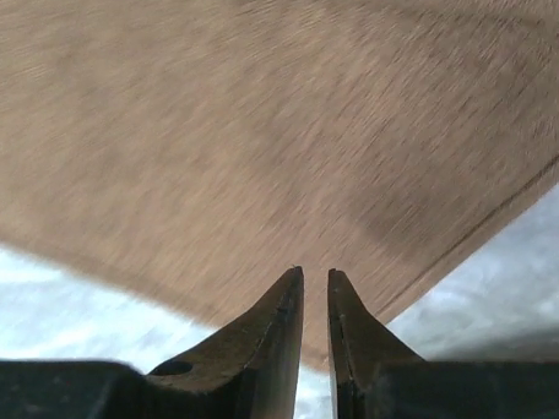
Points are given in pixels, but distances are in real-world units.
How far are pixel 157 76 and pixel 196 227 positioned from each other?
60 millimetres

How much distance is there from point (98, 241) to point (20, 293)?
5.6 centimetres

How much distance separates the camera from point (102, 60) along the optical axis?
0.149 meters

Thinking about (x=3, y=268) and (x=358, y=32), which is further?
(x=3, y=268)

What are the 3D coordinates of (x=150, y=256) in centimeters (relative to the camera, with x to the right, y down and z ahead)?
(-5.2, 1.9, 20.1)

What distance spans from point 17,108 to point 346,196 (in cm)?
11.1

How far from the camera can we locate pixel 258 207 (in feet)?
0.587

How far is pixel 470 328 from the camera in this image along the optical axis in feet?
0.692

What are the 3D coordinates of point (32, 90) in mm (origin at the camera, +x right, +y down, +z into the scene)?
(-76, -37, 159)

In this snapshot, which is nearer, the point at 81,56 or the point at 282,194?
the point at 81,56

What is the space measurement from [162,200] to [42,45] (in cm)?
6.1

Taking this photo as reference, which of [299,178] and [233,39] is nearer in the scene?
[233,39]

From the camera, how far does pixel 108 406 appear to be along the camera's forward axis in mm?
36

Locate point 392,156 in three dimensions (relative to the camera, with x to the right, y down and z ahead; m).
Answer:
(0.038, -0.018, 0.158)

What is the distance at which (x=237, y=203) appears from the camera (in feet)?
0.586

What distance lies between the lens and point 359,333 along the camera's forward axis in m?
0.091

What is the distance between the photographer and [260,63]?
14.4 cm

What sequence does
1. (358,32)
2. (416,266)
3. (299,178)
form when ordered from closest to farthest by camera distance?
(358,32)
(299,178)
(416,266)

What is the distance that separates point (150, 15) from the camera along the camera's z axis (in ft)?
0.456

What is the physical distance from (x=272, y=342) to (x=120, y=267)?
13.3 centimetres

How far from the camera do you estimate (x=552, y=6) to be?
0.404 feet

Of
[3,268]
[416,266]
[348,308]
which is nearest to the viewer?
[348,308]

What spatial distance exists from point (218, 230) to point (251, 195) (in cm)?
2.3
